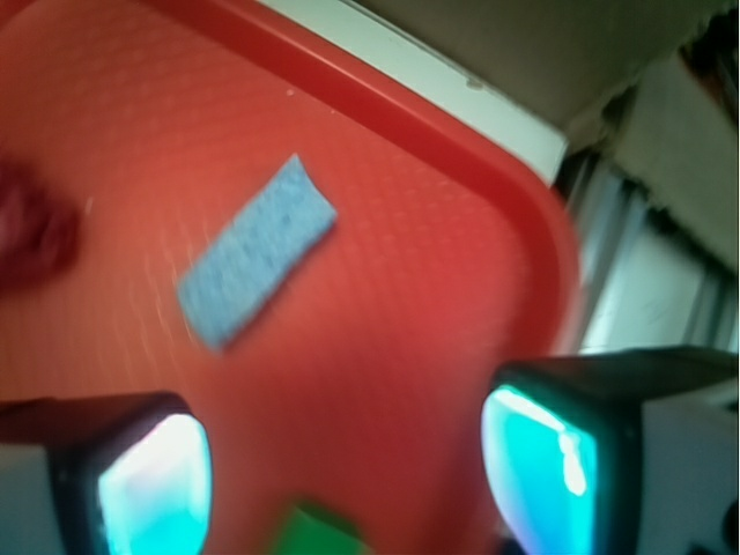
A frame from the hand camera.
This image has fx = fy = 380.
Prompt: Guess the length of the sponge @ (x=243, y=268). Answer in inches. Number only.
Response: 2.6

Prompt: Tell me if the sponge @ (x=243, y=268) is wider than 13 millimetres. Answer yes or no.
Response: yes

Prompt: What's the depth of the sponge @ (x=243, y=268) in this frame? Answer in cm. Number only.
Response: 13.3

